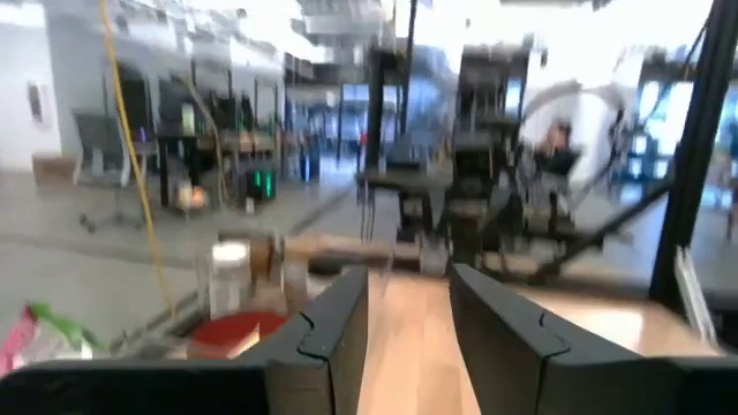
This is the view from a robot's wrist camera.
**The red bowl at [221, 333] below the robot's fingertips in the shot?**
yes

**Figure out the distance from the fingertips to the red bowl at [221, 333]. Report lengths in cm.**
approximately 35.7 cm

